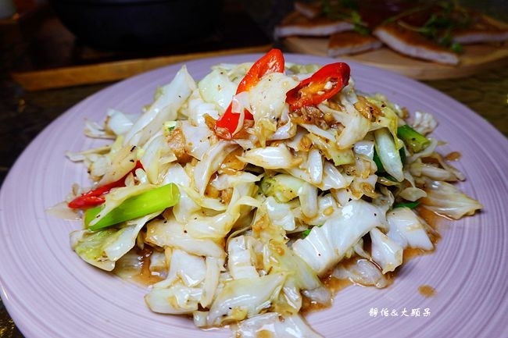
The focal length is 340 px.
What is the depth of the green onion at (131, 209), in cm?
16.1
